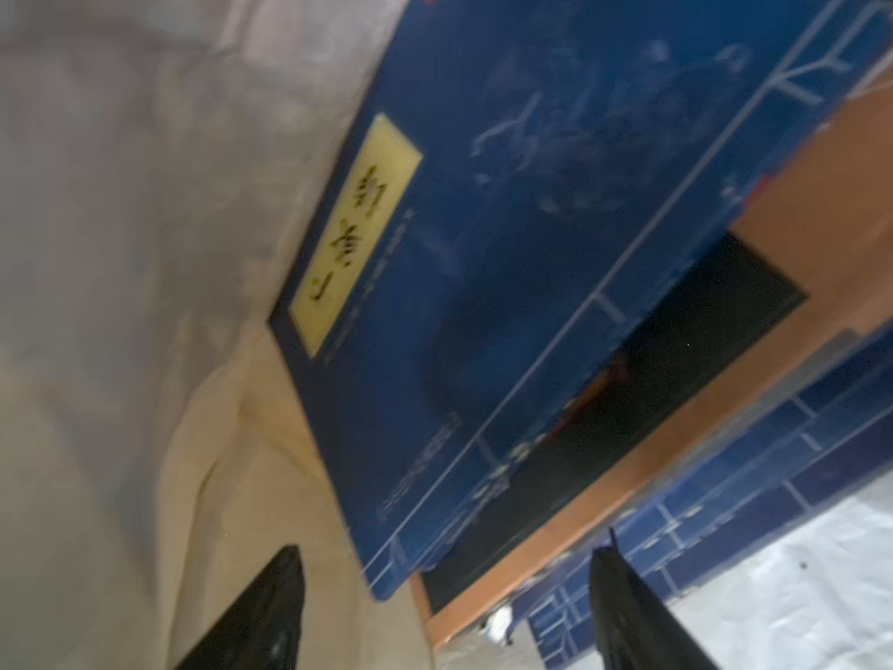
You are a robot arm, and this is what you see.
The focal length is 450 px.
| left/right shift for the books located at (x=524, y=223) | right: 1.9 cm |
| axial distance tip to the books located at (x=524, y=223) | 5.5 cm |
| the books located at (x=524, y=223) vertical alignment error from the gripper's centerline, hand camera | up: 5.7 cm |
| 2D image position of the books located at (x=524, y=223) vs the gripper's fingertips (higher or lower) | higher |
